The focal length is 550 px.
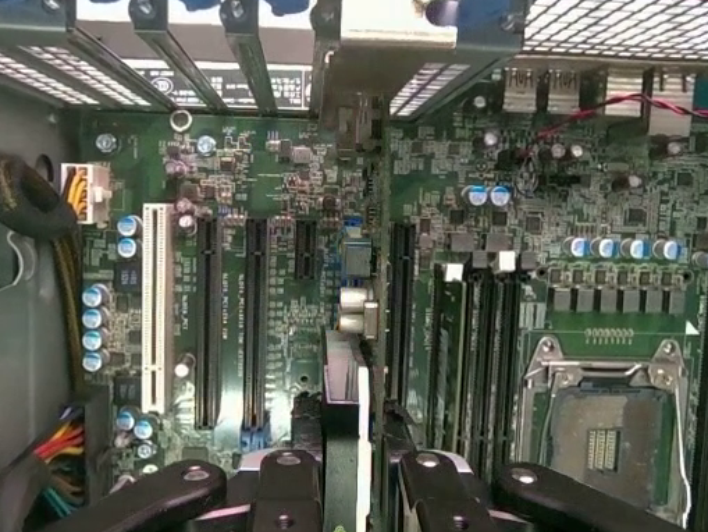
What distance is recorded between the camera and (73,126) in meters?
0.219

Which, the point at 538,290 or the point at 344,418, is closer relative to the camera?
the point at 344,418

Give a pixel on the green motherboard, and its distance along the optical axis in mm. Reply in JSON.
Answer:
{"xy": [296, 184], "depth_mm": 231}

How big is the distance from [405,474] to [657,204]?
20.0cm

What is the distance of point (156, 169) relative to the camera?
22.4 centimetres

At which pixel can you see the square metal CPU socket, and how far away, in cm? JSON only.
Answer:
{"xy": [608, 429], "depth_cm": 25.5}

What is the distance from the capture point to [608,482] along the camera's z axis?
0.257 meters

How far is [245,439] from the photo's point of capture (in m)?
0.232

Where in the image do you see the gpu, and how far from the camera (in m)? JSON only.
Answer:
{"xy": [347, 465], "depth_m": 0.129}

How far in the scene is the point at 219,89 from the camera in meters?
0.185

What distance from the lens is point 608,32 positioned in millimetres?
173

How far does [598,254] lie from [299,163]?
133 mm

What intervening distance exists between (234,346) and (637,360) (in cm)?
17.9

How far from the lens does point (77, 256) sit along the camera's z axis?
0.219 m

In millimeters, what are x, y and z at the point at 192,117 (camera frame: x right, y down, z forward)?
(-68, -62, 223)

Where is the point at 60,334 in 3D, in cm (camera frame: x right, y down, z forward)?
(-12.3, 2.9, 22.2)

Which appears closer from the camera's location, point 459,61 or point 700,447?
point 459,61

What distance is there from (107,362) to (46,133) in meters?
0.097

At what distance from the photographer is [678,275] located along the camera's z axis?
0.251 metres
